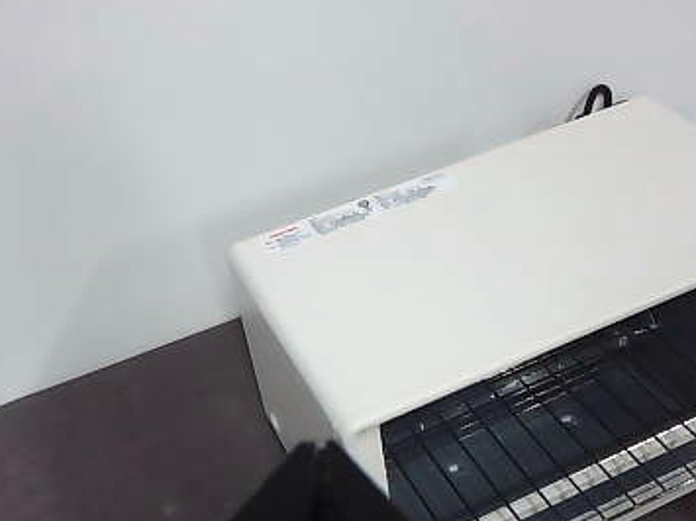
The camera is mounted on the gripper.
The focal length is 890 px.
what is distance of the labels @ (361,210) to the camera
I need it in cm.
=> roughly 65.2 cm
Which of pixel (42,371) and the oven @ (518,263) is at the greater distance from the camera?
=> pixel (42,371)
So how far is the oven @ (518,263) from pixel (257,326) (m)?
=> roughly 0.182 m
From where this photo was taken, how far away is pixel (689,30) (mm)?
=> roughly 948 mm
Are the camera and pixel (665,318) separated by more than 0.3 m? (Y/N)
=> Y
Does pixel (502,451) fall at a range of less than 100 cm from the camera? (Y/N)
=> Y
